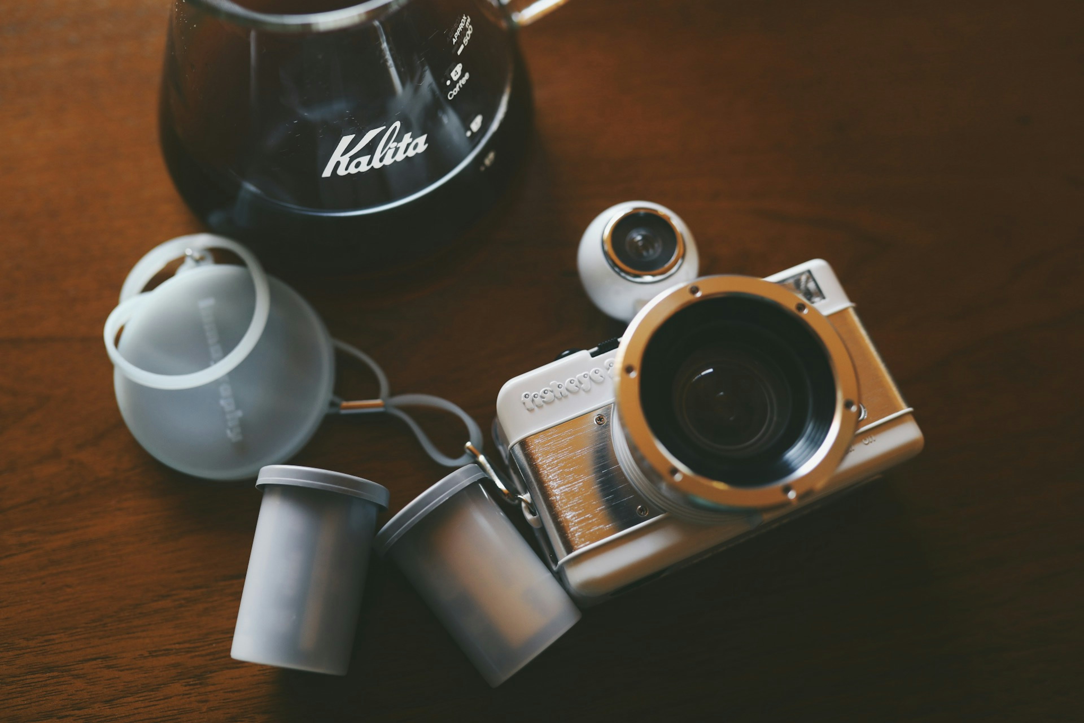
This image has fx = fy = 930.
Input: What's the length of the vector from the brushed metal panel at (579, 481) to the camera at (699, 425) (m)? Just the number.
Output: 0.035
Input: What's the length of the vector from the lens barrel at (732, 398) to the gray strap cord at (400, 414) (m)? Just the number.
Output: 0.100
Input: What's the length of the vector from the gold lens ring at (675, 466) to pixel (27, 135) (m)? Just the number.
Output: 0.232
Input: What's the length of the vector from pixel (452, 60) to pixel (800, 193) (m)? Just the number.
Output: 0.123
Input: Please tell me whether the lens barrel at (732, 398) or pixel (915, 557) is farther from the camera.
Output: pixel (915, 557)
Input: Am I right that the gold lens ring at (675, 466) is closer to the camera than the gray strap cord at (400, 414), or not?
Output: yes
